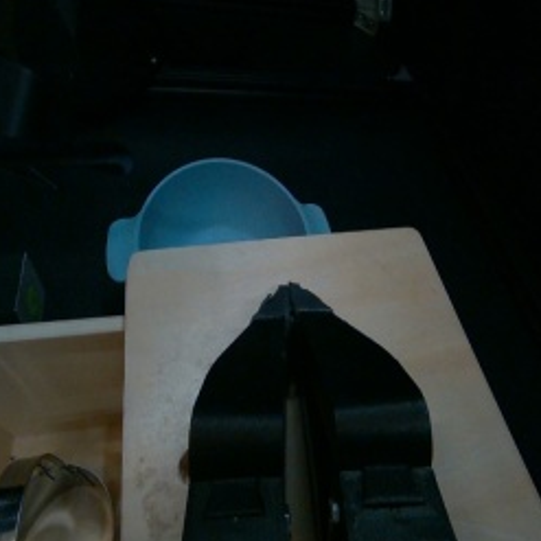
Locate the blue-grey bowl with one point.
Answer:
[215, 213]

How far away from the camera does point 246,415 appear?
73mm

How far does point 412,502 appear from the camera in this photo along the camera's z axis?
0.218 ft

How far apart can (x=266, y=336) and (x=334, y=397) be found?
3.2 cm

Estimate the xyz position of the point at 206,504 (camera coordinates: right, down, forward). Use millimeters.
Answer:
(-13, 35, 68)

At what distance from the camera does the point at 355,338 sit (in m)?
0.098

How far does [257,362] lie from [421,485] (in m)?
0.043

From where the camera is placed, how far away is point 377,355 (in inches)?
3.51

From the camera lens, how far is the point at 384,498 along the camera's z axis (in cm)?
6.7

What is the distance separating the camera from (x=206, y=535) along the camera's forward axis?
64 millimetres

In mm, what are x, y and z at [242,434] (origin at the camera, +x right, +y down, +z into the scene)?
(-6, 26, 71)

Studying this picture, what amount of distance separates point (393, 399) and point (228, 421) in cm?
3.5

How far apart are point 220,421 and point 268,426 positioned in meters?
0.010

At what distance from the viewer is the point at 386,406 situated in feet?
0.238

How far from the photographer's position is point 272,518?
0.216 ft
